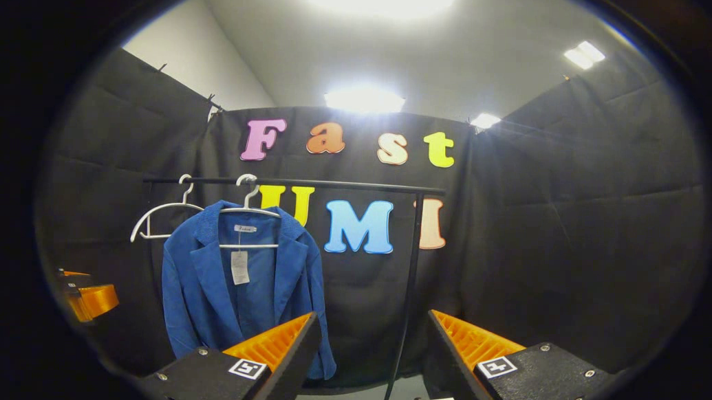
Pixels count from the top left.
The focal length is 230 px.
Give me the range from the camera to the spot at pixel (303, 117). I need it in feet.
4.1 ft
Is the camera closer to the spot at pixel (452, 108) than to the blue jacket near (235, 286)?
No
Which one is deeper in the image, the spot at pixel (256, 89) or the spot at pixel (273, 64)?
The spot at pixel (256, 89)
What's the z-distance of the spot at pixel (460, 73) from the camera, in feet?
6.9 ft
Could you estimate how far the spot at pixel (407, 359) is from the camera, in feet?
3.3 ft
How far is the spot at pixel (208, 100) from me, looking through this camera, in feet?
3.7 ft
